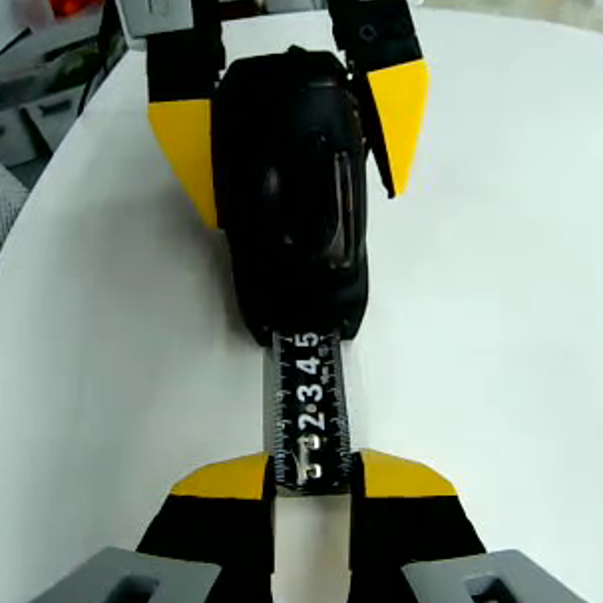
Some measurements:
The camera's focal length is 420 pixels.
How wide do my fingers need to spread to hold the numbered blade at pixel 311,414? 2 centimeters
